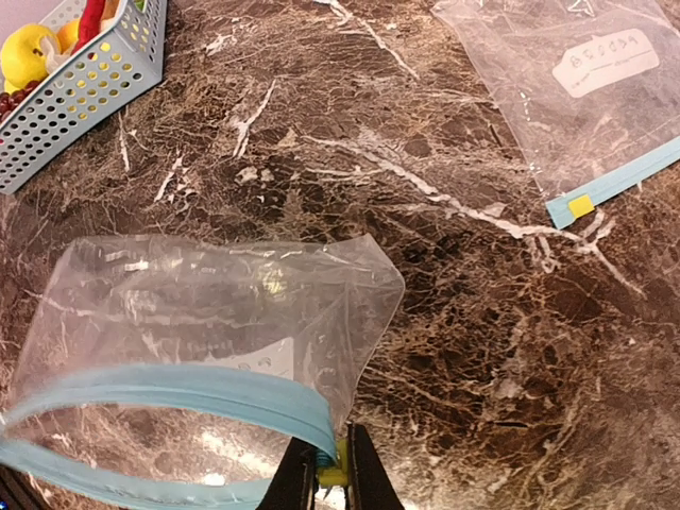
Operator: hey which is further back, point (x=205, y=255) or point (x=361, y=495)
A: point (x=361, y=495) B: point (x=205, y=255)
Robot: B
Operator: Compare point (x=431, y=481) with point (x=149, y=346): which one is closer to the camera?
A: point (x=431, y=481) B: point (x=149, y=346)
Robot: A
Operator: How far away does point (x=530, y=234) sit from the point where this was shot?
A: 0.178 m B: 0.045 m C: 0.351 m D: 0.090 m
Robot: A
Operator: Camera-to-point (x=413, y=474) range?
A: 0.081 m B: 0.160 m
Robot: B
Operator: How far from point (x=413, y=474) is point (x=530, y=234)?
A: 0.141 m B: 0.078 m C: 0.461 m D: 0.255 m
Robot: A
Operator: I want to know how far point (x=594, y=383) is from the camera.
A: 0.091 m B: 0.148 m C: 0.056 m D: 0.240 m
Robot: B
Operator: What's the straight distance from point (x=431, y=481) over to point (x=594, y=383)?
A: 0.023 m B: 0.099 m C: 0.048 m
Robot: B
